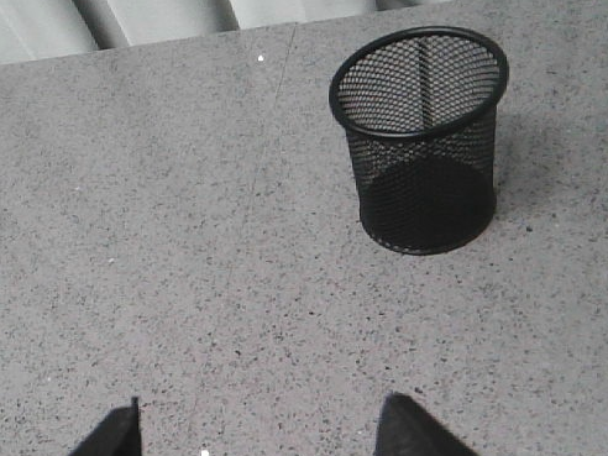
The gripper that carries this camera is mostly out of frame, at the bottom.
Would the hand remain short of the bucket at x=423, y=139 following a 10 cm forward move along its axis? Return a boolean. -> True
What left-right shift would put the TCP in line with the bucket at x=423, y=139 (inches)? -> Probably 3.1 in to the right.
